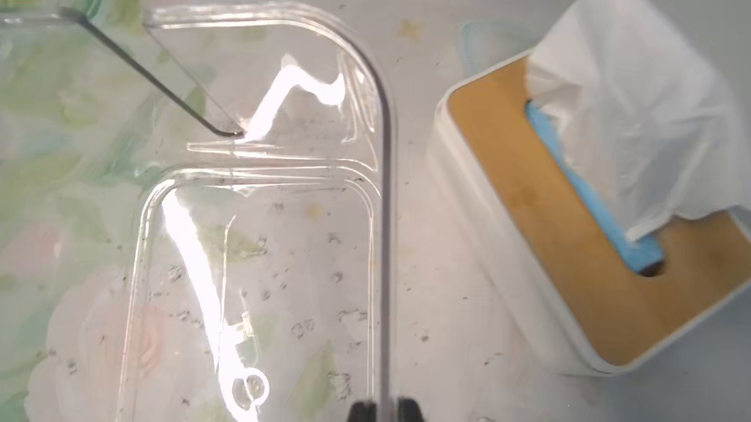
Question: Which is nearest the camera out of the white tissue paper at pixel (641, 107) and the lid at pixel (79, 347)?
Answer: white tissue paper

